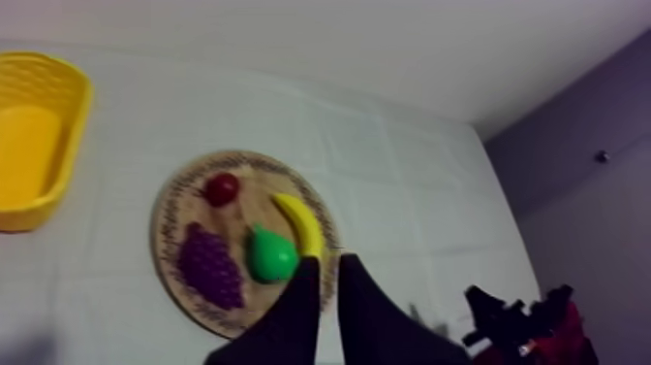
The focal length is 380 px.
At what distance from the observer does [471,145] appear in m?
1.287

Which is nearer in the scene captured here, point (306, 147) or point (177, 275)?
point (177, 275)

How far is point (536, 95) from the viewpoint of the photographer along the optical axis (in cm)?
123.2

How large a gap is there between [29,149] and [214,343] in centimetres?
39.9

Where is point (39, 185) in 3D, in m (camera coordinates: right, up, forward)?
(-0.406, -0.001, 0.418)

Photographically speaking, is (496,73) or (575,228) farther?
(575,228)

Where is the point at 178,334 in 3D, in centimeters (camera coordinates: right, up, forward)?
(-20.2, -20.5, 46.0)

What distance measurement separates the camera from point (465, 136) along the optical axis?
50.81 inches

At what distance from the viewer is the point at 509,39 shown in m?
0.896

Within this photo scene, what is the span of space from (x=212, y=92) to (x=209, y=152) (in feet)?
0.458

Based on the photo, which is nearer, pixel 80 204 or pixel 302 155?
pixel 80 204

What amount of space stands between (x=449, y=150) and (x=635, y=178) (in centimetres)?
75.5

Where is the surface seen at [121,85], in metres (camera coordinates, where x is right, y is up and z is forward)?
(-0.360, 0.176, 0.575)

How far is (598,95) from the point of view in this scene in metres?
1.136

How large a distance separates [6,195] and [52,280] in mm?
138

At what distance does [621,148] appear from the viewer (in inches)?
42.10

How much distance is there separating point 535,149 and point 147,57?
4.558ft

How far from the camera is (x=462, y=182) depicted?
3.684 feet

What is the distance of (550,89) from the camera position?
4.022 ft

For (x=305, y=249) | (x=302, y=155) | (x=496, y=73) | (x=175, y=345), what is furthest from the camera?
(x=496, y=73)

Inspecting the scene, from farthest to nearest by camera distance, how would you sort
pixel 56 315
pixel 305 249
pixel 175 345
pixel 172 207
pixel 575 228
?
pixel 575 228 → pixel 305 249 → pixel 172 207 → pixel 175 345 → pixel 56 315

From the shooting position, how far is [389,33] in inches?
31.17

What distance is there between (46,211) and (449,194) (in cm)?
96.6
